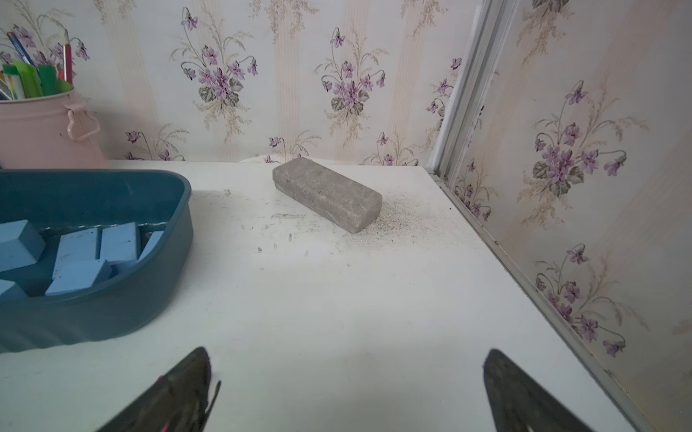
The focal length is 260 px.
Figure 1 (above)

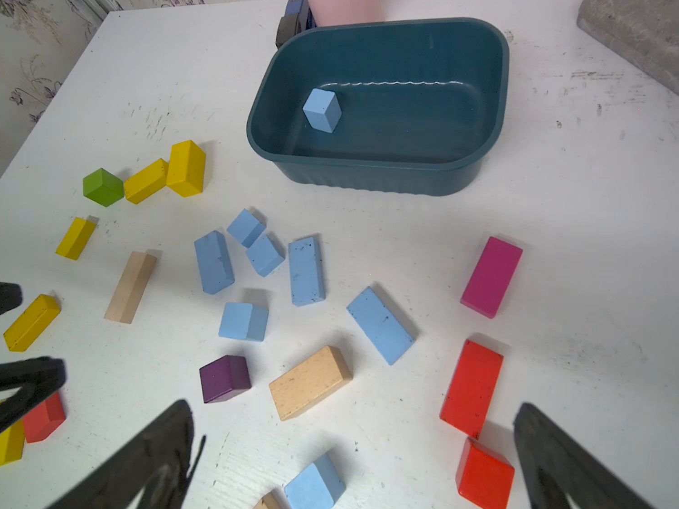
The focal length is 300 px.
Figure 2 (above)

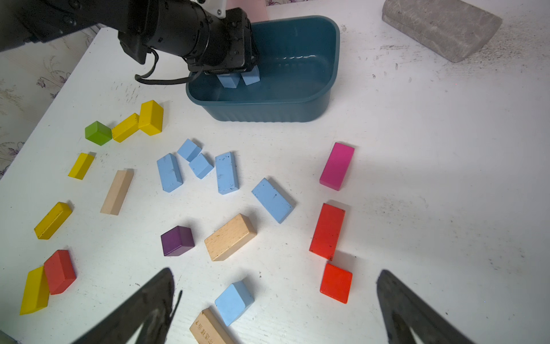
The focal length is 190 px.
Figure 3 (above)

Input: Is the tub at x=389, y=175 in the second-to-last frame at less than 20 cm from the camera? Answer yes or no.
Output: no
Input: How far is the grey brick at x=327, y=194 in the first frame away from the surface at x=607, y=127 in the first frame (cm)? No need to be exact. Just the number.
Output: 33
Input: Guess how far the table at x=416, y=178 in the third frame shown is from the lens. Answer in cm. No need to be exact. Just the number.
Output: 26
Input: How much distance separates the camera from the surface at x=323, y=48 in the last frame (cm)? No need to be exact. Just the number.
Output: 34
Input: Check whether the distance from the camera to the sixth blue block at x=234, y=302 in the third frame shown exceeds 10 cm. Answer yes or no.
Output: yes
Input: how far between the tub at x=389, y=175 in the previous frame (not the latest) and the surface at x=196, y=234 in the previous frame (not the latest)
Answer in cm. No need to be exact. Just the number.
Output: 24
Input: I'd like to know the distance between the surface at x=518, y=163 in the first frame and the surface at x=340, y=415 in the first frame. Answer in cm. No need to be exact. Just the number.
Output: 40
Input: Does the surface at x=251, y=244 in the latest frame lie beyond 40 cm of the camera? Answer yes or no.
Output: no
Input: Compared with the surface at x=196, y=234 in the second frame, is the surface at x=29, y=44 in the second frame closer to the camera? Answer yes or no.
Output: no
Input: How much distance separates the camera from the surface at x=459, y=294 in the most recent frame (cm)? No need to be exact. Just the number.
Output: 21
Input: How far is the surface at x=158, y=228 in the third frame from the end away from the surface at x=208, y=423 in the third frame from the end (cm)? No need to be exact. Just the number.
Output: 22
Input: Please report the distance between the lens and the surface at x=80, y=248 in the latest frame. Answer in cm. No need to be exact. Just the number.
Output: 34
